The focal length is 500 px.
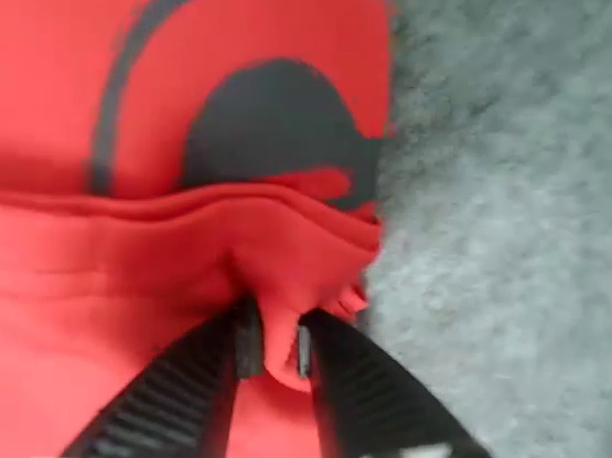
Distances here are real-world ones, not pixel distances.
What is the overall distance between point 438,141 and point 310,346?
0.197 ft

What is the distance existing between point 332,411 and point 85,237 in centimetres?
7.0

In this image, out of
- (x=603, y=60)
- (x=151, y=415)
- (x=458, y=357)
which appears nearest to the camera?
(x=151, y=415)

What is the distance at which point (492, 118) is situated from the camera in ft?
0.407

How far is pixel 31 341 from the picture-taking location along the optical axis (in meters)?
0.126

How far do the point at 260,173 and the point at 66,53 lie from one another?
0.049 m

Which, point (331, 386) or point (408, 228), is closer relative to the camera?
point (331, 386)

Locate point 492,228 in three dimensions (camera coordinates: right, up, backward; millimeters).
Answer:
(51, 0, -137)

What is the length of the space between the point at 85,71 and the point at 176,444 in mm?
79

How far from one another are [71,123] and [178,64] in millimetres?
28

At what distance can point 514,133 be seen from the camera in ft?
0.413

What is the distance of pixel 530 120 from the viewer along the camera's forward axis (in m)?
0.125

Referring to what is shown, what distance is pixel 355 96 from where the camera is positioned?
0.373 ft

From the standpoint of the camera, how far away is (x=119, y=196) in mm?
119

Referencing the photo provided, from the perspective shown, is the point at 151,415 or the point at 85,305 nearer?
the point at 151,415

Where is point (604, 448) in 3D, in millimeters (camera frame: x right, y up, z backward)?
(103, -76, -173)

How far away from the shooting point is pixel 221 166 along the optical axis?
0.388 feet

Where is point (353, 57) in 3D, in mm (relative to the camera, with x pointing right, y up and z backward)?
(10, 38, -110)

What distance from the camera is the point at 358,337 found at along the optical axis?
114 mm

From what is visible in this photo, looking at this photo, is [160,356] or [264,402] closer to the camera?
[160,356]

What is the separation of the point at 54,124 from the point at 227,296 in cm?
5.9

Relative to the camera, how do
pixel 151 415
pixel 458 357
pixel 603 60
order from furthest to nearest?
pixel 458 357
pixel 603 60
pixel 151 415

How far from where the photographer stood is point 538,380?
160mm
